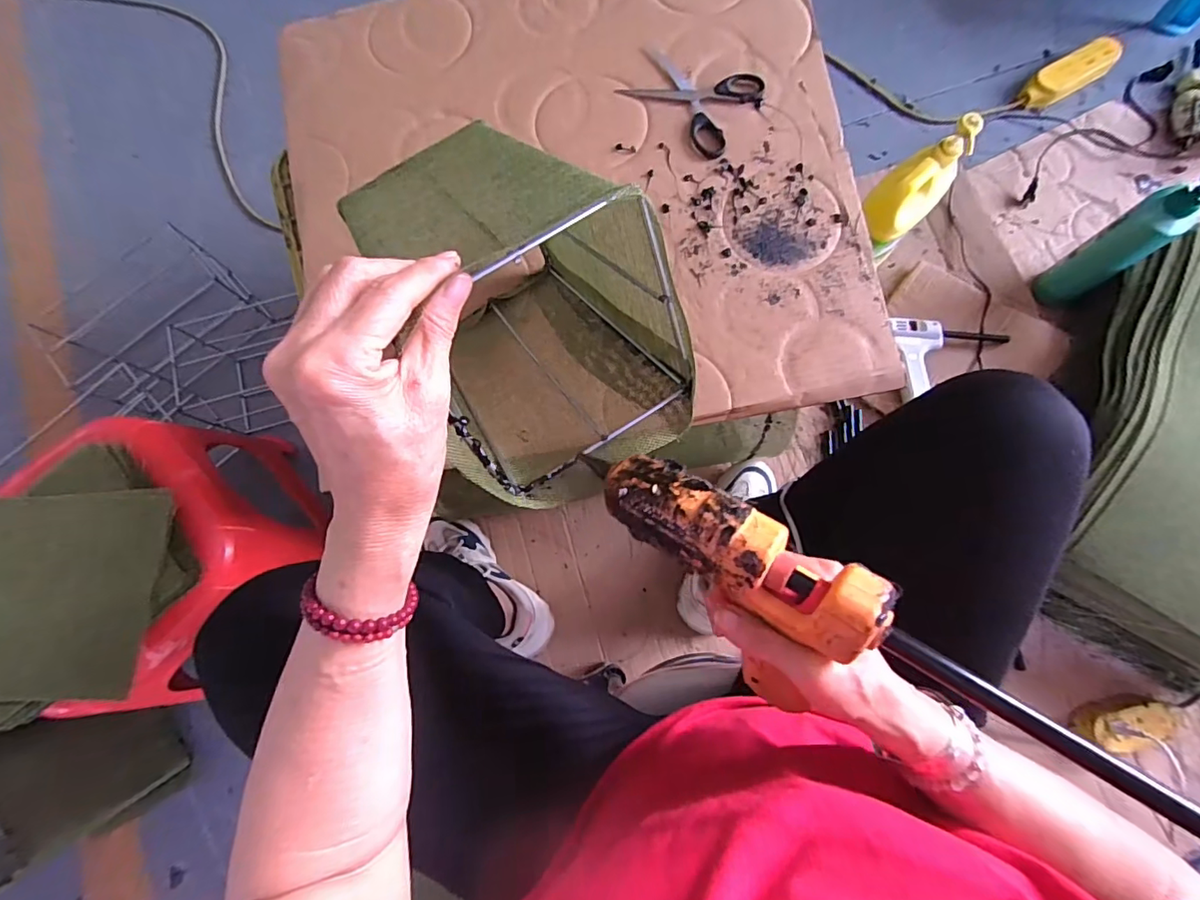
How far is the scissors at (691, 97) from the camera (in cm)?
54.4
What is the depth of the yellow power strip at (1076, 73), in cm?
93.2
